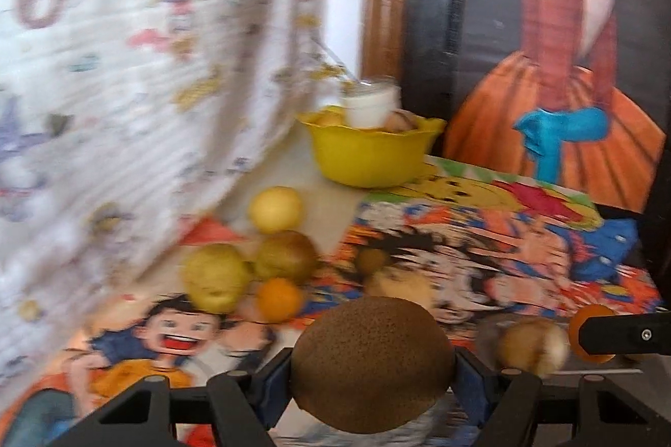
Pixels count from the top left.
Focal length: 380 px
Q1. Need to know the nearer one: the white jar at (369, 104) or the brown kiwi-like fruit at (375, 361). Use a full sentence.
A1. Between the white jar at (369, 104) and the brown kiwi-like fruit at (375, 361), the one more in the foreground is the brown kiwi-like fruit.

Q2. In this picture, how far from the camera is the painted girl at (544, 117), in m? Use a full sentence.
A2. From the lens, the painted girl at (544, 117) is about 0.801 metres away.

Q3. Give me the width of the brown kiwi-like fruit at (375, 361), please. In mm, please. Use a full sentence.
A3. Side to side, the width of the brown kiwi-like fruit at (375, 361) is about 56 millimetres.

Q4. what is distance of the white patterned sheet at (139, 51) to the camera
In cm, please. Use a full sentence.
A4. Along the camera's viewing axis, the white patterned sheet at (139, 51) is 18.9 centimetres out.

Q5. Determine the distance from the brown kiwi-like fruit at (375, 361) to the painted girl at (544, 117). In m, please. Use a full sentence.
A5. The vector from the brown kiwi-like fruit at (375, 361) to the painted girl at (544, 117) has a length of 0.881 metres.

